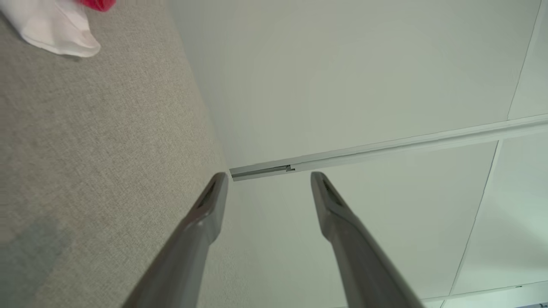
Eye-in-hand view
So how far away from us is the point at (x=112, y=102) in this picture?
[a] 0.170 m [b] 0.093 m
[a] 0.170 m
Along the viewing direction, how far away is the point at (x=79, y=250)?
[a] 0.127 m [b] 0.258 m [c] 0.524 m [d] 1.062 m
[a] 0.127 m
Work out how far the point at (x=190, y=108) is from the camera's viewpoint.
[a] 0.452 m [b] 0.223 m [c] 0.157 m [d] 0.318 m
[d] 0.318 m
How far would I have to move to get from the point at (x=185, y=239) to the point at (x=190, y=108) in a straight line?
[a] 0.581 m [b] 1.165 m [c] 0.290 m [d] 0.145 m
[c] 0.290 m
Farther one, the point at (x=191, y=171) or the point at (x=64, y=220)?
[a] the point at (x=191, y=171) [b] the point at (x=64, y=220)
[a] the point at (x=191, y=171)
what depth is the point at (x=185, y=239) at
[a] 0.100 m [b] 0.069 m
[b] 0.069 m
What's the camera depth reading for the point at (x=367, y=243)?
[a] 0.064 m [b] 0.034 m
[a] 0.064 m
